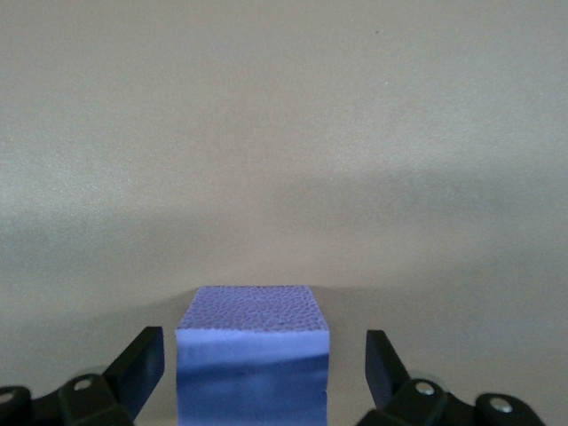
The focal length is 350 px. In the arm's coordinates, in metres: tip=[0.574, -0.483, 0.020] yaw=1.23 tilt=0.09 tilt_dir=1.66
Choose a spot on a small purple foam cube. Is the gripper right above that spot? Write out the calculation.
Small purple foam cube: at (253, 351)
Going straight down, the gripper lands at: (265, 346)
Error right in the image: about -0.005 m
Error up in the image: about 0.014 m
Image right, in the arm's axes = (cos(yaw), sin(yaw)) = (cos(1.23), sin(1.23)) = (0.334, 0.942)
Image up, in the arm's axes = (-sin(yaw), cos(yaw)) = (-0.942, 0.334)
Move = error right * image right + error up * image up = -0.005 * (0.334, 0.942) + 0.014 * (-0.942, 0.334) = (-0.015, 0.000) m
New position = tip + move = (0.574, -0.483) + (-0.015, 0.000) = (0.559, -0.483) m
Length of the move = sqrt((-0.015)^2 + 0.000^2) = 0.015 m
Lined up (within 0.02 m)? 0.015 < 0.02, so yes
